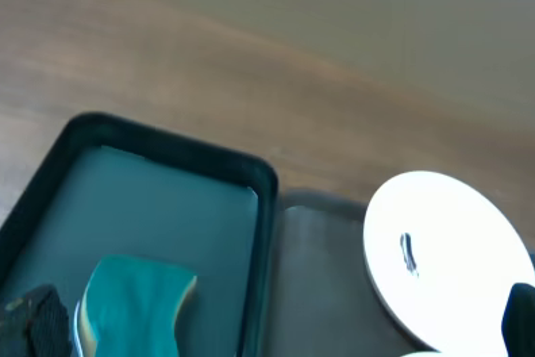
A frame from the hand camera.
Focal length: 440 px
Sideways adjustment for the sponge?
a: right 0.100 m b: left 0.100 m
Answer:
b
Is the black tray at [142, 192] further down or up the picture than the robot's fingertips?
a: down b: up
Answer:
b
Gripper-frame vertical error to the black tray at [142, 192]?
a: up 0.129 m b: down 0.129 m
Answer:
b
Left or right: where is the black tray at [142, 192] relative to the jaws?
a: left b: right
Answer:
a
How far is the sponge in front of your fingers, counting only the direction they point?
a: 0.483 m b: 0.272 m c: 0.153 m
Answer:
c
